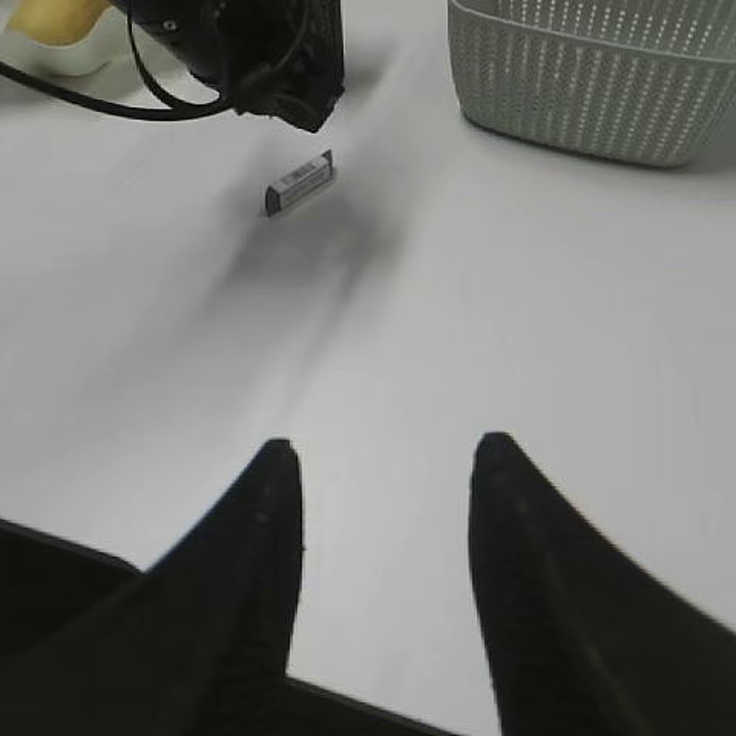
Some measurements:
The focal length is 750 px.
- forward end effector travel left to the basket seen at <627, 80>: 372 millimeters
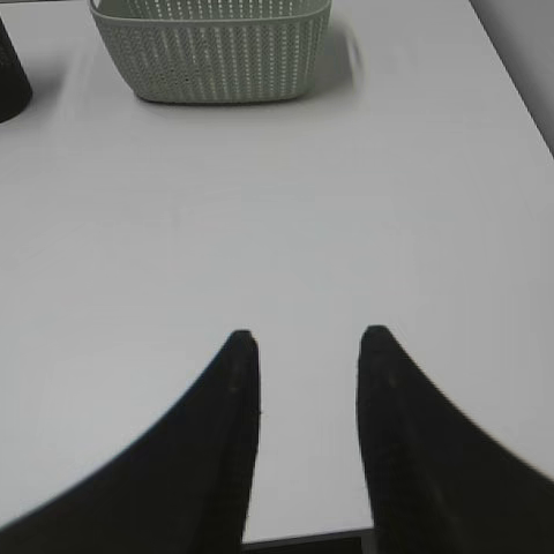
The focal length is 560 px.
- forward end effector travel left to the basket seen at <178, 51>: 398 millimeters
